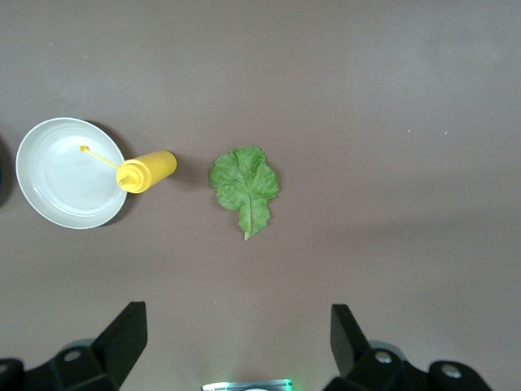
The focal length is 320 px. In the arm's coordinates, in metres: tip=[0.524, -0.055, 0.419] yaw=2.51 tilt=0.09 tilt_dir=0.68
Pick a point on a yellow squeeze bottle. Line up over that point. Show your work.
Yellow squeeze bottle: at (146, 172)
Spot straight below the gripper: (259, 185)
Error right in the picture ≈ -0.151 m
Error up in the picture ≈ 0.041 m
Picture right, in the arm's axes = (cos(yaw), sin(yaw)) = (cos(2.51), sin(2.51)) = (-0.807, 0.590)
Picture up, in the arm's axes = (-sin(yaw), cos(yaw)) = (-0.590, -0.807)
Move = error right × picture right + error up × picture up = -0.151 × (-0.807, 0.590) + 0.041 × (-0.590, -0.807) = (0.098, -0.122) m
Target = tip + move = (0.524, -0.055) + (0.098, -0.122) = (0.622, -0.177) m
Length of the move = √(0.098² + (-0.122)²) = 0.156 m
Lined up already (within 0.02 m)? 0.156 ≥ 0.02, so no
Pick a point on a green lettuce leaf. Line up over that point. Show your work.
Green lettuce leaf: at (244, 186)
Spot straight below the gripper: (259, 185)
Error right in the picture ≈ -0.026 m
Error up in the picture ≈ -0.002 m
Picture right, in the arm's axes = (cos(yaw), sin(yaw)) = (cos(2.51), sin(2.51)) = (-0.807, 0.590)
Picture up, in the arm's axes = (-sin(yaw), cos(yaw)) = (-0.590, -0.807)
Move = error right × picture right + error up × picture up = -0.026 × (-0.807, 0.590) + (-0.002) × (-0.590, -0.807) = (0.022, -0.014) m
Target = tip + move = (0.524, -0.055) + (0.022, -0.014) = (0.546, -0.069) m
Length of the move = √(0.022² + (-0.014)²) = 0.026 m
Lined up already (within 0.02 m)? 0.026 ≥ 0.02, so no
